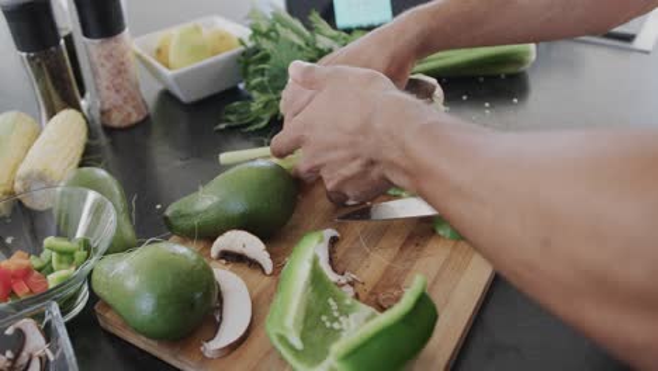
Width across the sliced mushroom at (229,315), please. Answer in cm. Use a full sentence.
The real-world width of the sliced mushroom at (229,315) is close to 2.4 centimetres.
Can you estimate how wide the corn on the cob at (52,156) actually is? Answer in cm. Use a full sentence.
The corn on the cob at (52,156) is approximately 4.7 centimetres in width.
Depth comparison between the white ceramic bowl at (200,70) and the avocado at (236,203): which is farther? Use a full sentence.
In terms of distance to the camera, between the white ceramic bowl at (200,70) and the avocado at (236,203) the larger belongs to the white ceramic bowl.
Quick check: how far is the white ceramic bowl at (200,70) from the avocado at (236,203)? Answer in cm. Use a full sentence.
distance from the white ceramic bowl at (200,70) to the avocado at (236,203) is roughly 28.6 centimetres
Need to know how long the avocado at (236,203) is before moving on. Answer in cm. Use a full sentence.
End to end, the avocado at (236,203) spans about 12.5 centimetres.
